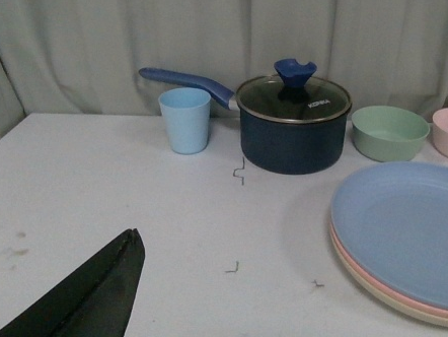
How far do I need to slide sideways to line up with the blue plate at column 407, row 218?

Probably 0.166 meters right.

How far is the blue plate at column 407, row 218 beyond where the jaws currently end, along the gripper axis?

It's 0.300 meters.

